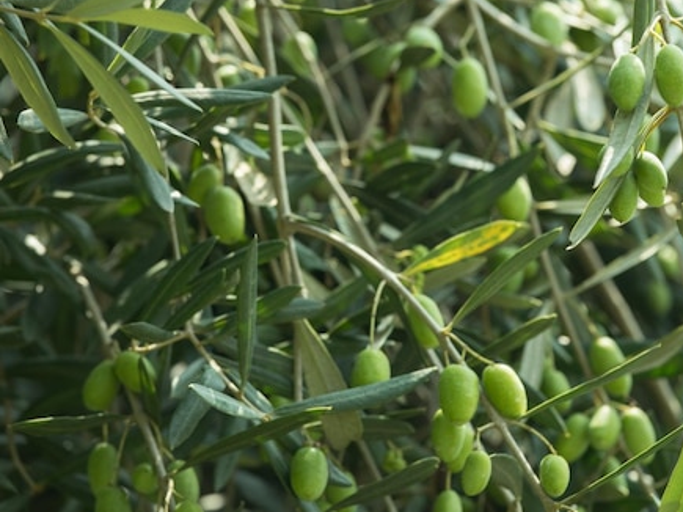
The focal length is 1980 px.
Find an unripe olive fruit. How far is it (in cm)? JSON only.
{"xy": [672, 74], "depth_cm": 59.6}
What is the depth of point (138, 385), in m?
0.711
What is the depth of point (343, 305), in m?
0.747
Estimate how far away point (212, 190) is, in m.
0.752
